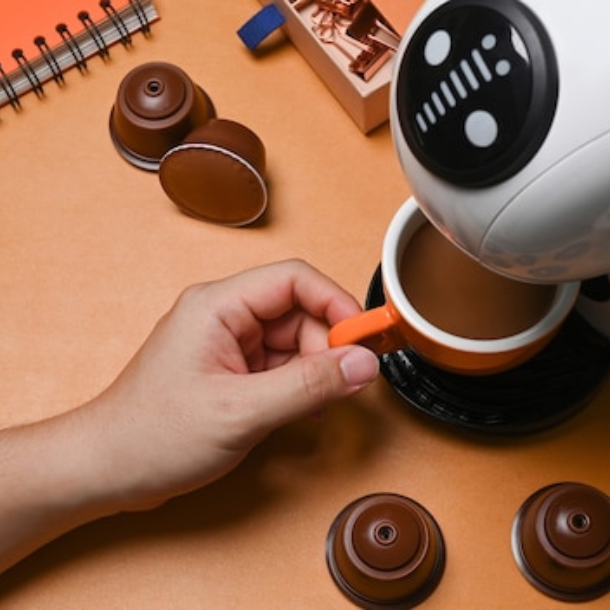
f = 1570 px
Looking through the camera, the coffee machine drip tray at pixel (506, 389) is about 28 inches away.
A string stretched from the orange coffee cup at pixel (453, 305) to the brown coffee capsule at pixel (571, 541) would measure 4 inches.
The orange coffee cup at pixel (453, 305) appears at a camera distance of 27 inches.
